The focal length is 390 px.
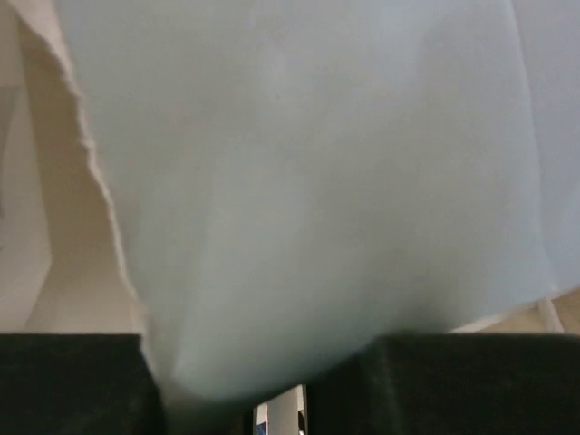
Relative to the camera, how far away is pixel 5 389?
0.03m

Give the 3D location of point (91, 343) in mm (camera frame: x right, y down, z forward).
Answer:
(-18, 11, 34)

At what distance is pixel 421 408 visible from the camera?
3.1cm

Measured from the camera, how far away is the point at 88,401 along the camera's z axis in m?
0.03

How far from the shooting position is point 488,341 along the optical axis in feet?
0.11

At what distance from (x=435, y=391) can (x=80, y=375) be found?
0.097 ft

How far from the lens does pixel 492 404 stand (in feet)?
0.10

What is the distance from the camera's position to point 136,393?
3.3 cm

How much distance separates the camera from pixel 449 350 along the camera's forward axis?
34 mm

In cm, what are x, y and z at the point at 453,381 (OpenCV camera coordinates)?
(1.4, 1.4, 3.2)

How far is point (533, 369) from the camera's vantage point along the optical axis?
3.3 cm

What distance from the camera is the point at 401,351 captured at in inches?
1.36

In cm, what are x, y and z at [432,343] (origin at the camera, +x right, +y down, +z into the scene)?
(1.3, 1.1, 3.4)
